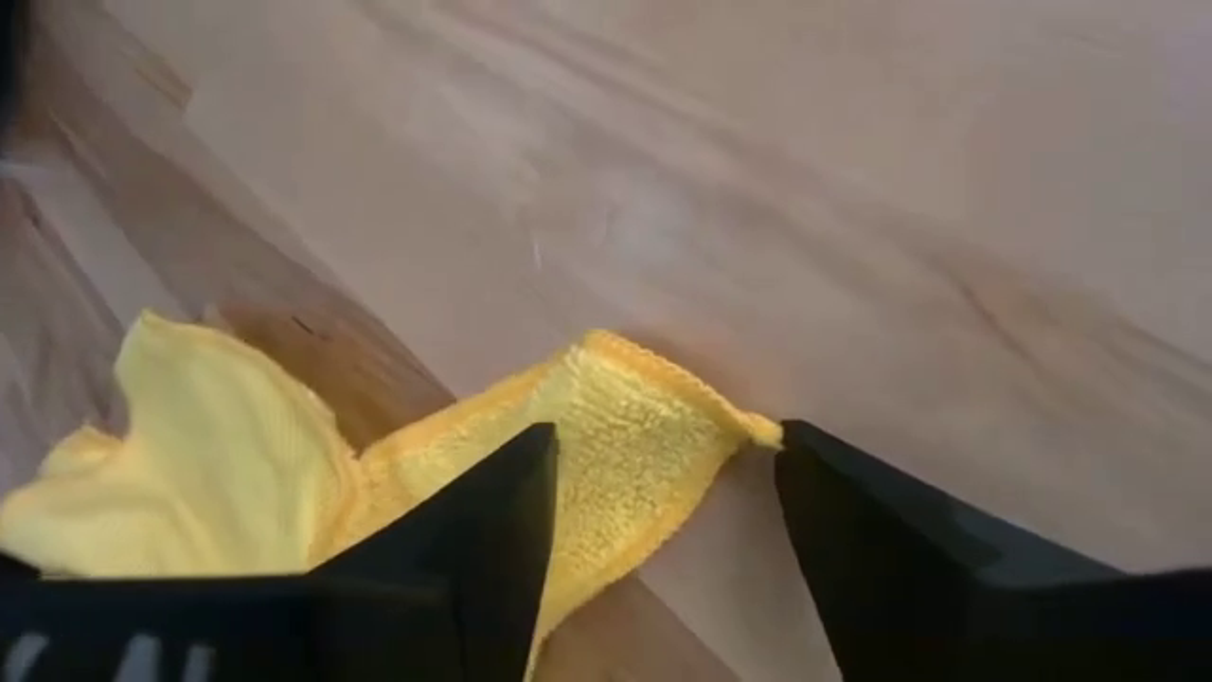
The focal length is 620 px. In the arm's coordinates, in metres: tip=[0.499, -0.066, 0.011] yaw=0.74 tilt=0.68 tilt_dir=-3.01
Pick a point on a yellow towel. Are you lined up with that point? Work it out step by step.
Yellow towel: at (233, 491)
Where the gripper would land, going straight down: (675, 448)
Error right in the picture ≈ -0.138 m
Error up in the picture ≈ -0.023 m
Picture right, in the arm's axes = (cos(yaw), sin(yaw)) = (cos(0.74), sin(0.74)) = (0.738, 0.674)
Picture up, in the arm's axes = (-sin(yaw), cos(yaw)) = (-0.674, 0.738)
Move = error right · picture right + error up · picture up = -0.138 · (0.738, 0.674) + (-0.023) · (-0.674, 0.738) = (-0.086, -0.110) m
New position = tip + move = (0.499, -0.066) + (-0.086, -0.110) = (0.413, -0.176) m
Distance to move = √((-0.086)² + (-0.110)²) = 0.140 m
Lined up (within 0.02 m)? 0.140 ≥ 0.02, so no
